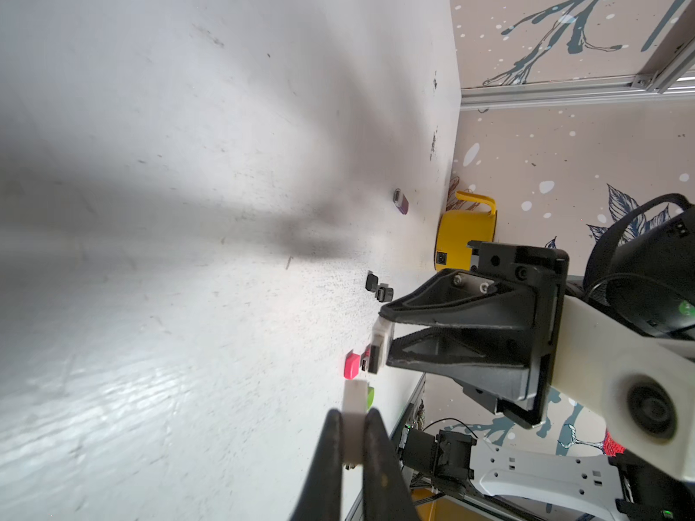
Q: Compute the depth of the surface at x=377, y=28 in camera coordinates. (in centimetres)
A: 24.3cm
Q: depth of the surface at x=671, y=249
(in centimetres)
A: 16.5cm
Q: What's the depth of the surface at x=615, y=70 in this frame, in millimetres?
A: 653mm
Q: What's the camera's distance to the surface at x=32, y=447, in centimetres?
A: 8.3cm
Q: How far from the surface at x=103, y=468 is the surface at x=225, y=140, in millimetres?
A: 119mm
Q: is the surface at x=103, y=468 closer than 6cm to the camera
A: No
